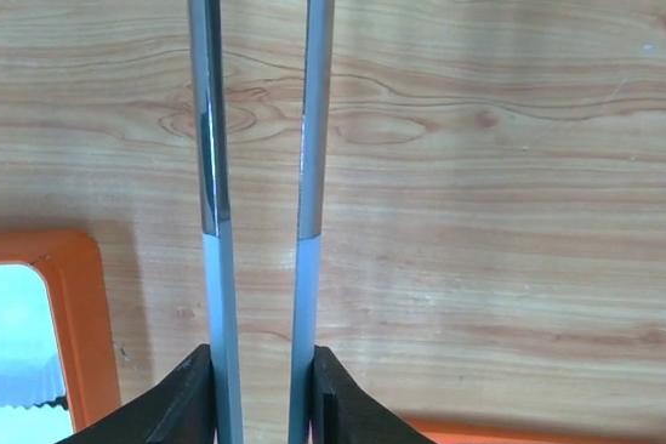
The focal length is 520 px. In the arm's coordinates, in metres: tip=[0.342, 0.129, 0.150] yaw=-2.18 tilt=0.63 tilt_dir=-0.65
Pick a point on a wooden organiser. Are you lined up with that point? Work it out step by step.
Wooden organiser: pixel (60, 254)
Going straight down, the gripper lands at: (266, 267)
Error right in the image ≈ -0.089 m
Error up in the image ≈ 0.016 m
Image right, in the arm's axes = (cos(yaw), sin(yaw)) = (cos(-2.18), sin(-2.18)) = (-0.572, -0.820)
Image up, in the arm's axes = (-sin(yaw), cos(yaw)) = (0.820, -0.572)
Move = error right × image right + error up × image up = -0.089 × (-0.572, -0.820) + 0.016 × (0.820, -0.572) = (0.064, 0.064) m
Target = tip + move = (0.342, 0.129) + (0.064, 0.064) = (0.406, 0.193) m
Length of the move = √(0.064² + 0.064²) = 0.091 m
Lined up (within 0.02 m)? 0.091 ≥ 0.02, so no
